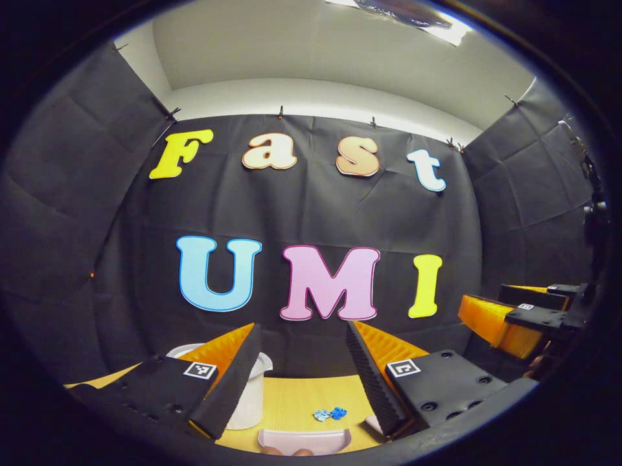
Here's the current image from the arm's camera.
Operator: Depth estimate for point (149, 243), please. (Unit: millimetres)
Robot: Maybe 608 millimetres.
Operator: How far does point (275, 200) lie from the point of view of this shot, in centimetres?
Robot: It's roughly 70.2 centimetres from the lens.
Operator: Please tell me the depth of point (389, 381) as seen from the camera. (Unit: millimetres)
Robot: It's about 58 millimetres away.
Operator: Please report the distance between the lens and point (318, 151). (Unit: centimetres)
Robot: Point (318, 151) sits about 79.7 centimetres away.
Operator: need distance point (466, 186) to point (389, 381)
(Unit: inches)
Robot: Best guess: 43.8 inches.
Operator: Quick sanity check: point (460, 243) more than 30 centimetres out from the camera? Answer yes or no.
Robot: yes
